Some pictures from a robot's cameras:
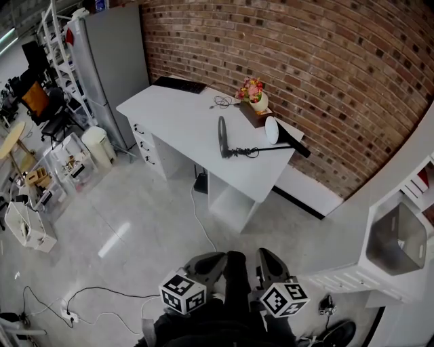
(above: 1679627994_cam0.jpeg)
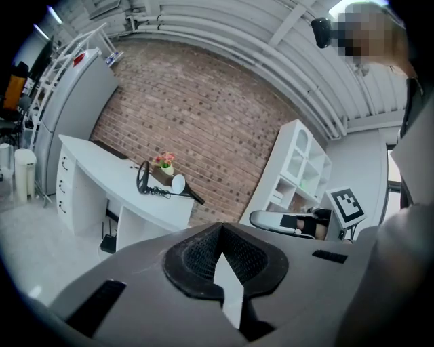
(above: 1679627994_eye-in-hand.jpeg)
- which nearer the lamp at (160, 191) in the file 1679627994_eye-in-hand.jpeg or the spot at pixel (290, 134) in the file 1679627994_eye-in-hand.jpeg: the lamp at (160, 191) in the file 1679627994_eye-in-hand.jpeg
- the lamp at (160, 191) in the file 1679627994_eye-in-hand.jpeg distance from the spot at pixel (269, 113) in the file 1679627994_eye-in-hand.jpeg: 1445 mm
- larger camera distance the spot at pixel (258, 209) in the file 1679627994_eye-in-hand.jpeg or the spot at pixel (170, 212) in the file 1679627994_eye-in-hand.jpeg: the spot at pixel (258, 209) in the file 1679627994_eye-in-hand.jpeg
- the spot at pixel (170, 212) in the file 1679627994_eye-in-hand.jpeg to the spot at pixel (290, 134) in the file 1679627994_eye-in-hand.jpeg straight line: 1215 mm
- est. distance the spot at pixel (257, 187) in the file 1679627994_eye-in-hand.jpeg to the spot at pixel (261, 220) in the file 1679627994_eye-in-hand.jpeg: 979 mm
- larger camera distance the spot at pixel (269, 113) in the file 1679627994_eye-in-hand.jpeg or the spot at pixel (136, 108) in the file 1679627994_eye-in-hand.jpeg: the spot at pixel (269, 113) in the file 1679627994_eye-in-hand.jpeg
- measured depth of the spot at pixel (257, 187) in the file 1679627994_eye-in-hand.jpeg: 1077 mm
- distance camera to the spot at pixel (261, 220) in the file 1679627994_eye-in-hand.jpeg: 163 mm
